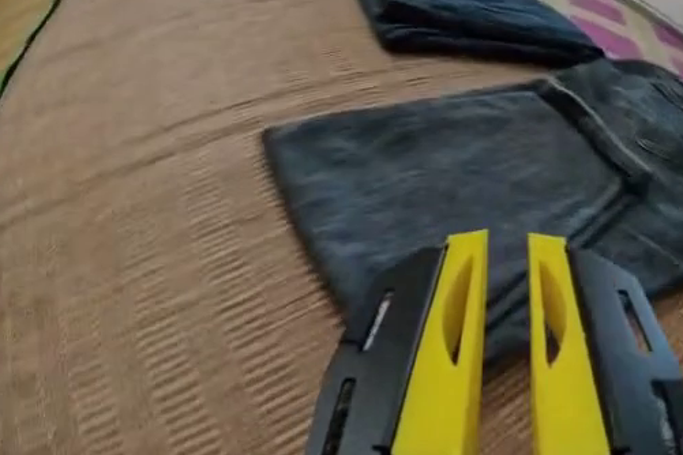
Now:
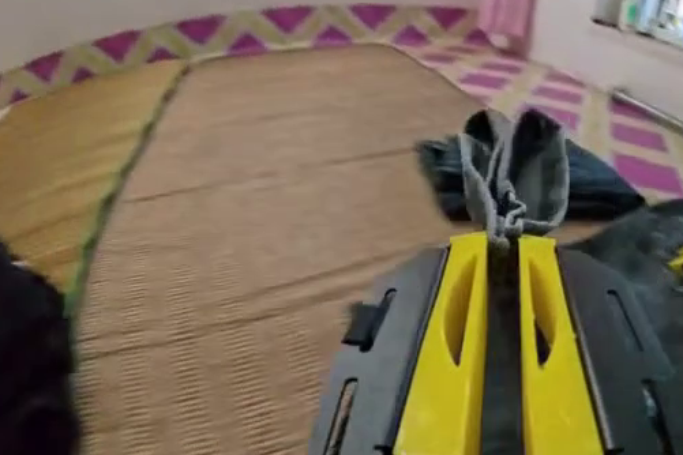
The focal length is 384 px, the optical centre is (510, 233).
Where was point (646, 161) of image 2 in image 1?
[604, 28]
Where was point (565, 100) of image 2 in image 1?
out of view
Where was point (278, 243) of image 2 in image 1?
[188, 79]
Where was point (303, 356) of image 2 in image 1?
[204, 194]
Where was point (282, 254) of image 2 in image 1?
[191, 89]
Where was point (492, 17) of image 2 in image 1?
out of view
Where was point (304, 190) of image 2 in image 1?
[223, 26]
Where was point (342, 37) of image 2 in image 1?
out of view
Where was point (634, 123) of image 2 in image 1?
out of view
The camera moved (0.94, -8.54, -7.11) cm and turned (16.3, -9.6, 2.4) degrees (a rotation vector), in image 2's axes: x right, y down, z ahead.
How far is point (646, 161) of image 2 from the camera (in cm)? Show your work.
In image 1: (604, 28)
Lens distortion: too large to triangulate
Estimated depth ≈ 118.6 cm
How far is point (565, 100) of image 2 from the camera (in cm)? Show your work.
In image 1: out of view, so can't triangulate
Estimated depth ≈ 161.3 cm
